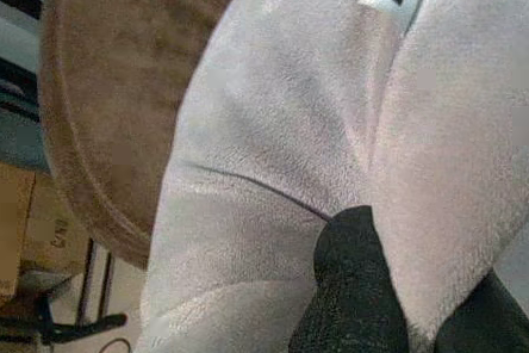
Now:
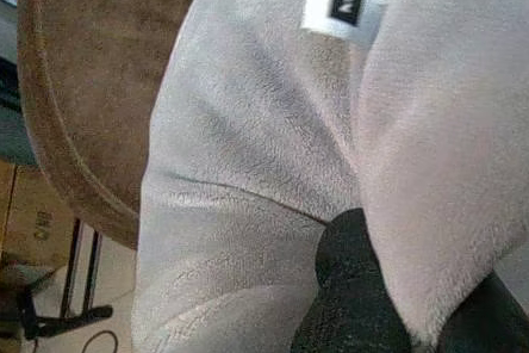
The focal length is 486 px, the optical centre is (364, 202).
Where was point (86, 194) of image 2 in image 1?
[103, 219]
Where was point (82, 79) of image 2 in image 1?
[100, 108]
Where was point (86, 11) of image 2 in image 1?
[105, 42]
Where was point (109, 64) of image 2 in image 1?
[126, 94]
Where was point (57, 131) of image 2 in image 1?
[75, 158]
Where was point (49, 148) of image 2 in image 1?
[67, 174]
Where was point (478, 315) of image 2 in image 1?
on the gripper
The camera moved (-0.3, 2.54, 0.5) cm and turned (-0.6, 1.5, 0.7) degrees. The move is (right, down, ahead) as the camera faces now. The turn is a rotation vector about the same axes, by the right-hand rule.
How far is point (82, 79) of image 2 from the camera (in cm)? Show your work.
Match in image 1: (100, 108)
Lens distortion: small
With the camera's turn undone = (100, 108) rotated by (0.6, -1.5, -0.7) degrees = (82, 105)
Shift in y = 105 - 79 = 26 px
Pixels from centre = 105 - 202 = -97 px
Depth = (focal length * move down - pixels from centre * move ahead) / shift = (486 * 2.54 - (-97) * 0.5) / 26 = (1234.44 - (-48.5)) / 26 = 1282.94 / 26 = 49.3 cm
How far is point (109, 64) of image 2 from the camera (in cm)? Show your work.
Match in image 1: (126, 94)
Lens distortion: small
With the camera's turn undone = (126, 94) rotated by (0.6, -1.5, -0.7) degrees = (108, 90)
Shift in y = 90 - 64 = 26 px
Pixels from centre = 90 - 202 = -112 px
Depth = (focal length * move down - pixels from centre * move ahead) / shift = (486 * 2.54 - (-112) * 0.5) / 26 = (1234.44 - (-56)) / 26 = 1290.44 / 26 = 49.6 cm
